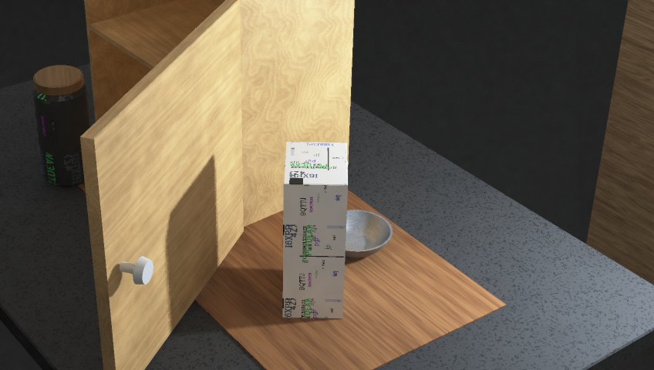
Is it the bowl at pixel (365, 233) or the box at pixel (314, 229) that's closer to the camera? The box
Would you say the jar at pixel (61, 122) is behind the point at (108, 314), depth-wise, from the camera's view? Yes
please estimate depth for the point at (86, 318) About 1.31 m
